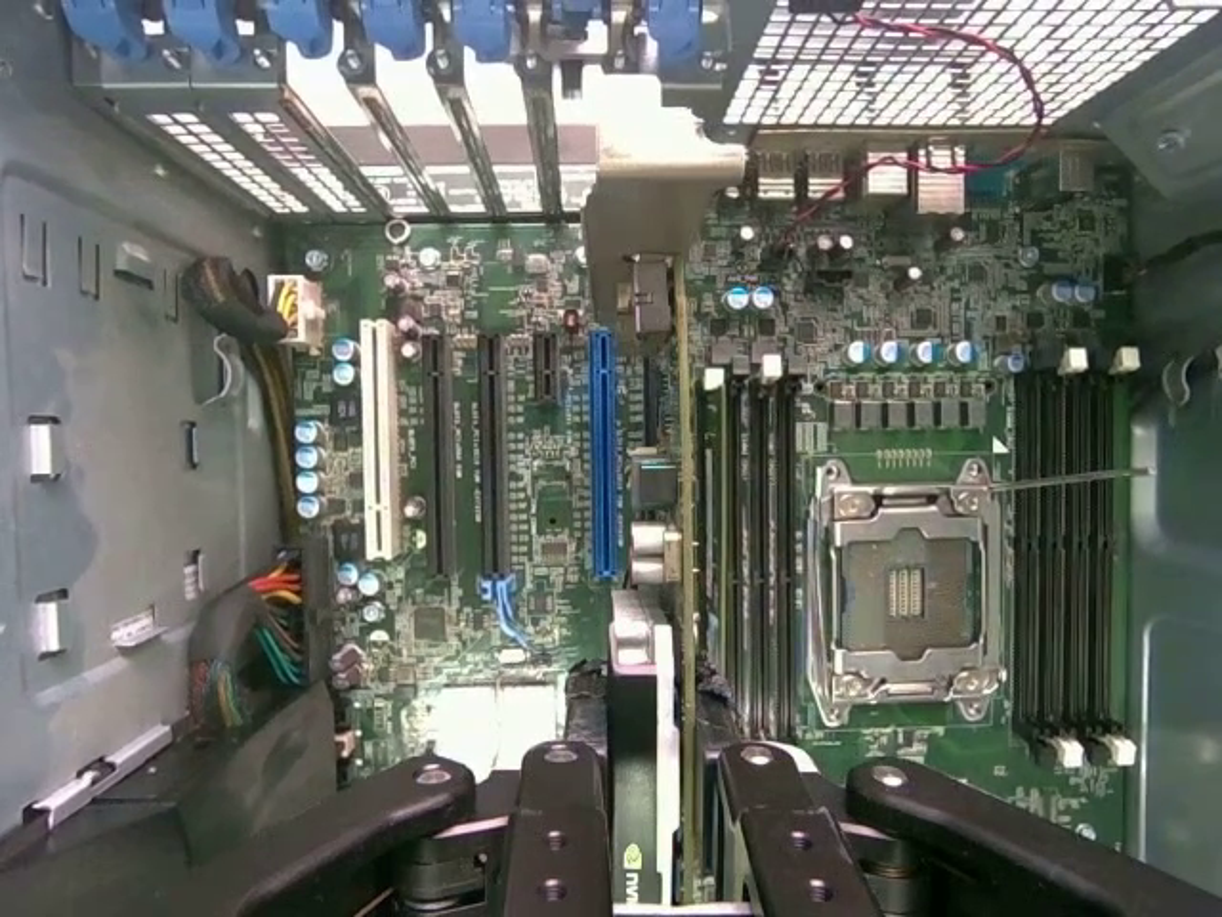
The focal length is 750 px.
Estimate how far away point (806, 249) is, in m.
0.283
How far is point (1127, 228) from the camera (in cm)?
29.0
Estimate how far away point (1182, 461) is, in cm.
27.3
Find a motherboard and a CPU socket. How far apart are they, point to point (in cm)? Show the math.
Motherboard: at (909, 373), depth ≈ 28.7 cm
CPU socket: at (902, 554), depth ≈ 28.8 cm
Gap in the image plane ≈ 7.0 cm
Depth gap = 28.8 − 28.7 = 0.1 cm
Distance = √(gap in the image plane² + depth gap²) = √(7.0² + 0.1²) = 7.0 cm
